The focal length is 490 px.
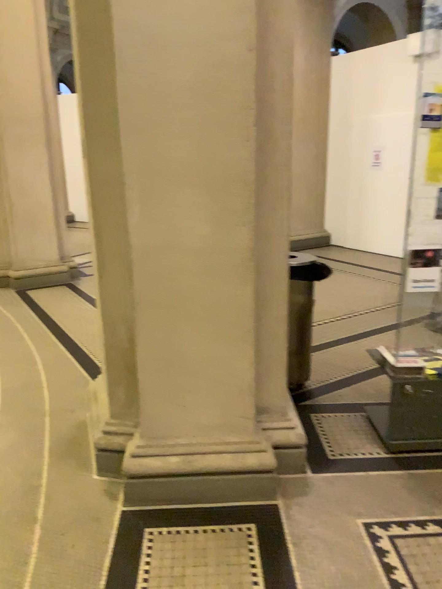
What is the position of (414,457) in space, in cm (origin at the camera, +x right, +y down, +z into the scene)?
(100, 87, 250)

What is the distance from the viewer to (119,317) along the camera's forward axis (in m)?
2.29

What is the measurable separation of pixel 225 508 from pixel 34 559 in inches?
31.7

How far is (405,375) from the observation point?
2.53 m

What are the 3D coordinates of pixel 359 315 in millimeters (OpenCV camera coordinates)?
(1370, 268, 4805)

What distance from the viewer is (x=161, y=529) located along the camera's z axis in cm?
208

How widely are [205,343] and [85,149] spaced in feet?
3.33

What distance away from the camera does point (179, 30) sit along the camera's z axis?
181 centimetres

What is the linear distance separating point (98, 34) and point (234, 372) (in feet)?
5.01

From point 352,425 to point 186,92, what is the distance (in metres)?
2.04

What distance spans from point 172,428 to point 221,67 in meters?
1.55

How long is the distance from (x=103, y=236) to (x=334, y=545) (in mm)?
1643

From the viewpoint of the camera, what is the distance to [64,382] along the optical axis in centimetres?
345

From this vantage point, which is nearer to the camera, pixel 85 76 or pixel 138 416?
pixel 85 76

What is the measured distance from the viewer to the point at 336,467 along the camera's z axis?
2.47m

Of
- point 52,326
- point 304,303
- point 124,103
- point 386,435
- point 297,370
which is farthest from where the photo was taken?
point 52,326

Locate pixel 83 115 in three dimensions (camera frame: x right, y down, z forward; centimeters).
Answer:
(-60, -76, 213)

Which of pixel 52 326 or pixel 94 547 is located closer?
pixel 94 547

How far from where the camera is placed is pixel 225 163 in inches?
76.7

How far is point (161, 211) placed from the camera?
1.99m

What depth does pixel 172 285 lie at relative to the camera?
2068mm

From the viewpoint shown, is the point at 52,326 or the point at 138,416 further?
the point at 52,326

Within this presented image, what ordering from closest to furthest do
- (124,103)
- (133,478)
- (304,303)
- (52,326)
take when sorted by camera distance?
(124,103), (133,478), (304,303), (52,326)
